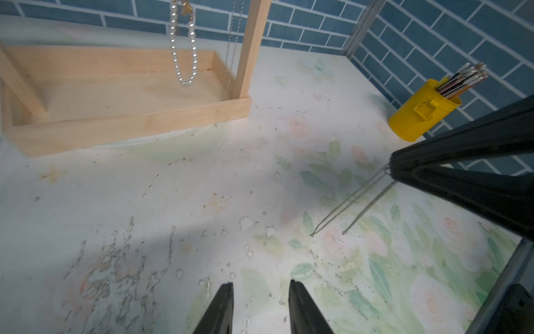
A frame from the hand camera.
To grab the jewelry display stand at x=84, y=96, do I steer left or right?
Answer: left
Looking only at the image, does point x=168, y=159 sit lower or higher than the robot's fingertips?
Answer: higher
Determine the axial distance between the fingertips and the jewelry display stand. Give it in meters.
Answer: around 0.23 m
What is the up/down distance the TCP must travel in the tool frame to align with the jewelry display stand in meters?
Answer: 0.07 m up
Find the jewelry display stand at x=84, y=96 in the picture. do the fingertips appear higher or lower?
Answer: lower
